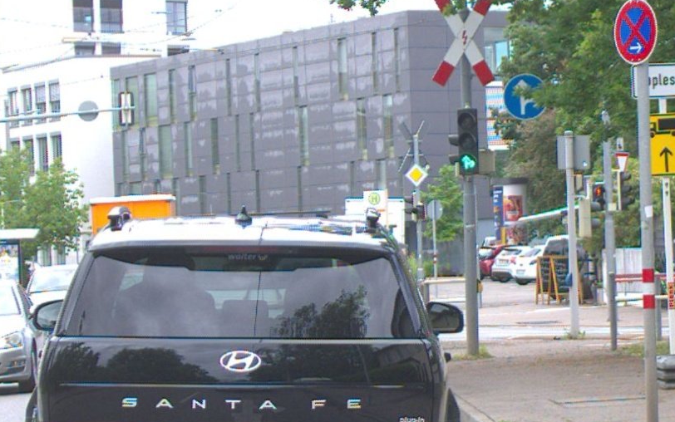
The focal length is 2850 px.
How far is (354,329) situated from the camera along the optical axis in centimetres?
1120

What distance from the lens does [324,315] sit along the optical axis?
13.4 metres

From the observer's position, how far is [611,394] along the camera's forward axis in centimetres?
2718

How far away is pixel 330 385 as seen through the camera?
1115 cm

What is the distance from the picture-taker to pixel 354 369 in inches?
441

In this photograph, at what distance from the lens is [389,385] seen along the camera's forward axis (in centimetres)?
1115

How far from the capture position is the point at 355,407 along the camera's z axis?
11.2 meters
